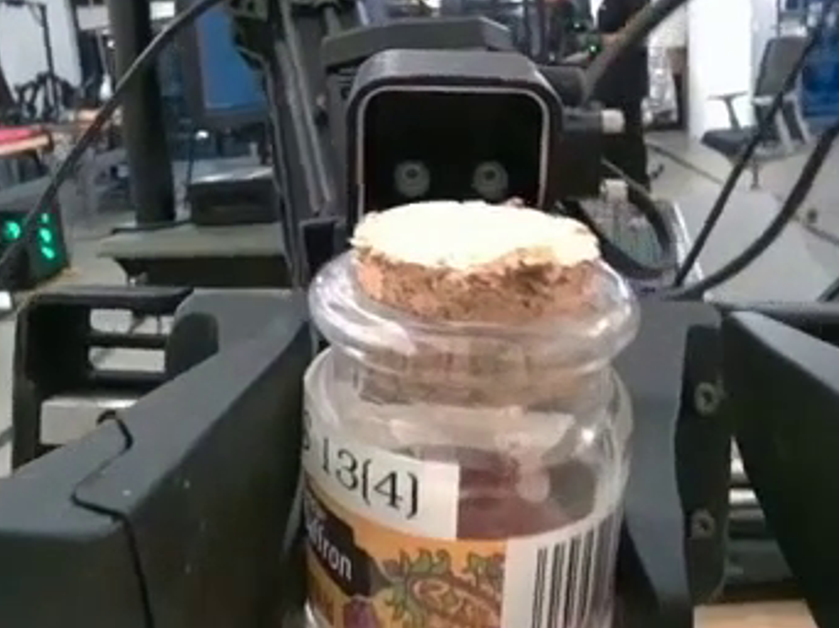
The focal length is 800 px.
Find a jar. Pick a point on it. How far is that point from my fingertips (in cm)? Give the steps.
Where the fingertips would meet: at (509, 340), depth ≈ 11.0 cm
Jar: at (464, 413), depth ≈ 8.2 cm
Forward = object depth - fingertip depth = 8.2 - 11.0 = -2.8 cm
Right of the fingertips ≈ -0.7 cm
Down from the fingertips ≈ 0.3 cm
Distance = sqrt(forward^2 + right^2 + down^2) = sqrt((-2.8)^2 + (-0.7)^2 + 0.3^2) = 2.9 cm
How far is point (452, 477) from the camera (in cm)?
8.0
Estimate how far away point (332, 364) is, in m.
0.088
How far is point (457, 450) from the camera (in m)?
0.080
